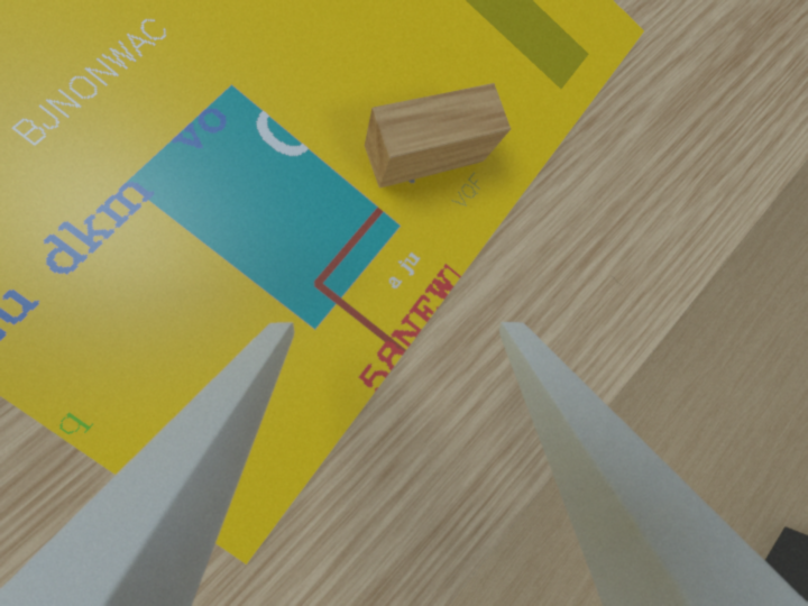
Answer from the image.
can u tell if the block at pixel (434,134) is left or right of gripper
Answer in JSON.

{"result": "right"}

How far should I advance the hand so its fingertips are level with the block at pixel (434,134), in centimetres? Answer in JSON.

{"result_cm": 6.9}

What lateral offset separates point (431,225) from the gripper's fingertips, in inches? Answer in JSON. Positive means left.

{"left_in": -0.7}

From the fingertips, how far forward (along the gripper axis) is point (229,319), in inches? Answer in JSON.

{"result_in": 1.5}

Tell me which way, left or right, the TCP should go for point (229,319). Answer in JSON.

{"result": "left"}

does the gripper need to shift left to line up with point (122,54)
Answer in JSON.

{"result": true}

